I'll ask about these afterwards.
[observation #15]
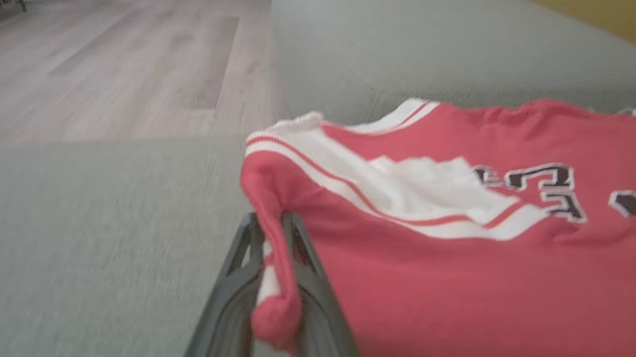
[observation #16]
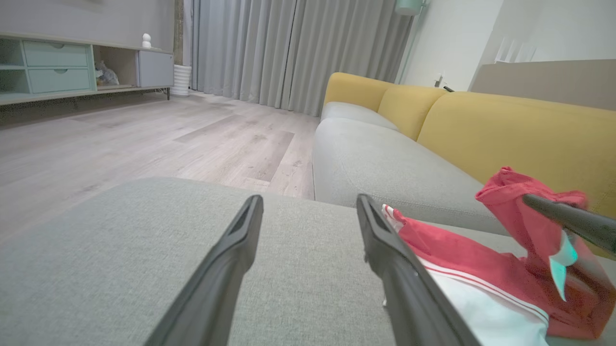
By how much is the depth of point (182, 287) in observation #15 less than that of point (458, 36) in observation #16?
69.0 inches.
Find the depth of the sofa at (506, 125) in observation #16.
About 33.9 inches.
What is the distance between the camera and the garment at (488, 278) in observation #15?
About 5.5 inches.
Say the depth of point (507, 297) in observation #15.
About 5.3 inches.
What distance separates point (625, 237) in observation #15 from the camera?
About 6.9 inches.
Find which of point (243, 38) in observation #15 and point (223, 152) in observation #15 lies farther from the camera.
Point (243, 38) in observation #15.
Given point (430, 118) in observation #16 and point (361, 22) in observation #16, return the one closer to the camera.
Point (430, 118) in observation #16.
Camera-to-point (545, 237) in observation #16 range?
About 8.8 inches.
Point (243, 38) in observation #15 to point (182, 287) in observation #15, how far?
About 68.1 inches.
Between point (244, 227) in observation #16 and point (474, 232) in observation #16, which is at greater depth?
Point (474, 232) in observation #16.
